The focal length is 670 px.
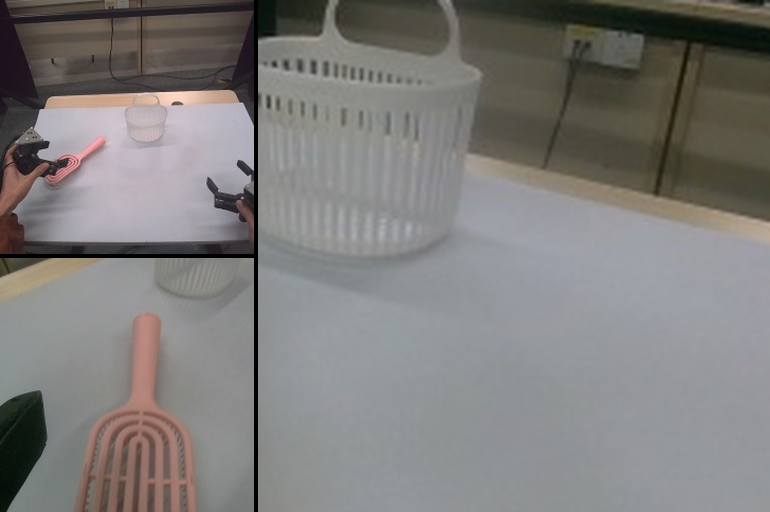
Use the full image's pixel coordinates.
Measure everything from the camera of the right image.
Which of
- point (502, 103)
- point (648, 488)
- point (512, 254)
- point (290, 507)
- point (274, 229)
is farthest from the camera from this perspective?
point (502, 103)

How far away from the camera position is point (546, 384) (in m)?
0.271

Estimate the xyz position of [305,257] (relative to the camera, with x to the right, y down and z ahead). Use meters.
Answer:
(-0.108, 0.001, 0.340)

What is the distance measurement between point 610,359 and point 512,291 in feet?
0.217

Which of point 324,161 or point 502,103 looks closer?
point 324,161

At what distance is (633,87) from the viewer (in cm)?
149.2

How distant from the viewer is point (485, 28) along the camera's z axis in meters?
1.528

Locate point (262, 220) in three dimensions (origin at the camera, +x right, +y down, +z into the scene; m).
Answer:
(-0.136, -0.019, 0.351)

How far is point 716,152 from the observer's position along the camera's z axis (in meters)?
1.511

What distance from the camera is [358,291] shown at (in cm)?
31.8

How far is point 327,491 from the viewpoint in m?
0.207

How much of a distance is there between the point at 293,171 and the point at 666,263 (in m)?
0.208

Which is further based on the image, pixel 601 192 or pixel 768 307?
pixel 601 192

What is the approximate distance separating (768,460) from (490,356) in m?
0.110

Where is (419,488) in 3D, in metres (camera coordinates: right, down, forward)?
(-0.030, 0.074, 0.213)

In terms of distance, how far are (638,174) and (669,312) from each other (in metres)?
1.269

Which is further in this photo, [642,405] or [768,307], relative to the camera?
[768,307]

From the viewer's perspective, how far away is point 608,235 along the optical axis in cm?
40.9

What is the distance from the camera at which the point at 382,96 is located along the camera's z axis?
0.305 metres

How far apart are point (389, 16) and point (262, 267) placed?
1.397 meters

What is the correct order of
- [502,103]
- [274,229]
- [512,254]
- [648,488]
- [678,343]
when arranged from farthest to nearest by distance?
[502,103], [512,254], [274,229], [678,343], [648,488]

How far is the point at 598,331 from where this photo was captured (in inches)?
12.23

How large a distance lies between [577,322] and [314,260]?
0.137m
